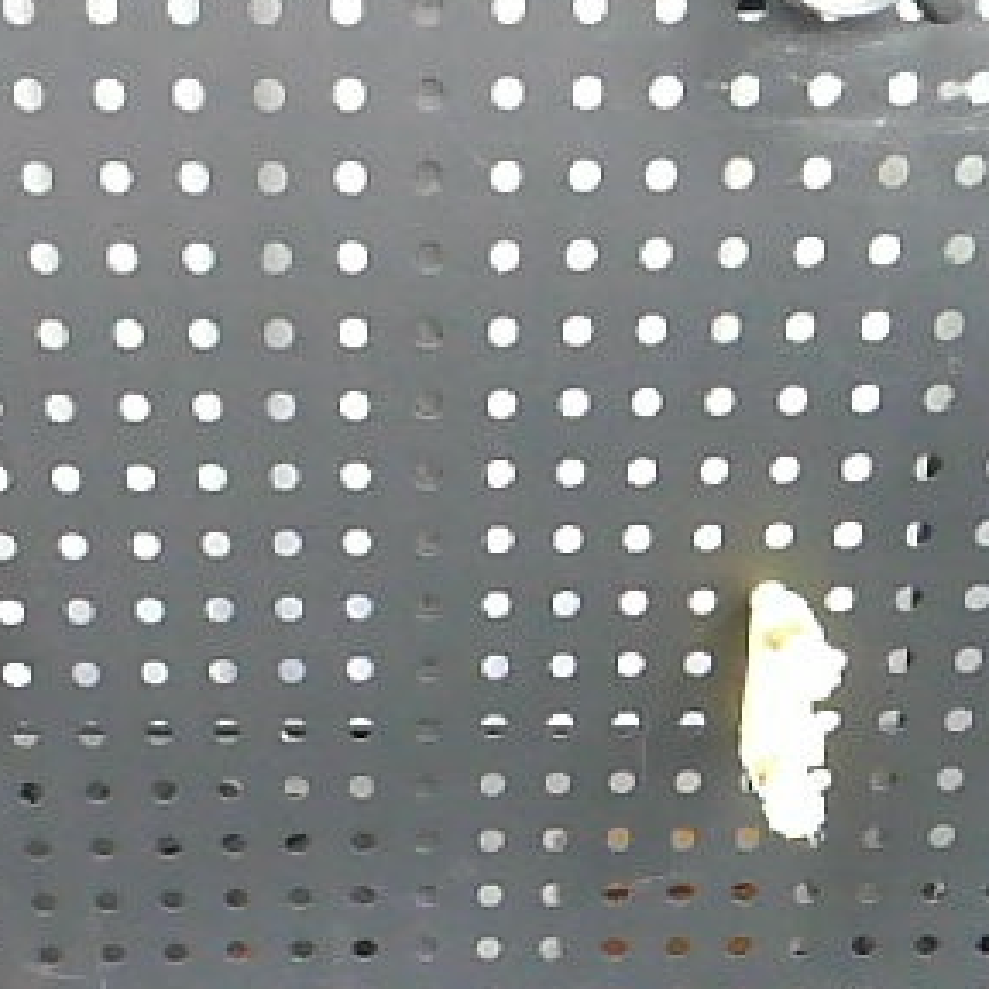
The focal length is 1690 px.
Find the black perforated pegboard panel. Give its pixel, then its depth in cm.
(355, 406), 36.5 cm
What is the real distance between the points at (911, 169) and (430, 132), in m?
0.099
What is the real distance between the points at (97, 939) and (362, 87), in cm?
21.1
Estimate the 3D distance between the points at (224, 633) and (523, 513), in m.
0.074
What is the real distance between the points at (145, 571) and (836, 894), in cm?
18.6
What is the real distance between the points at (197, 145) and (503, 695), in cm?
13.9
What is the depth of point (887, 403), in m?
0.367
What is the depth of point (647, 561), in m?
0.383
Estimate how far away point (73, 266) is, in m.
0.349
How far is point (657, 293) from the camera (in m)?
0.356
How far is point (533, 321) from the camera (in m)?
0.357
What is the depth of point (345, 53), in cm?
33.5
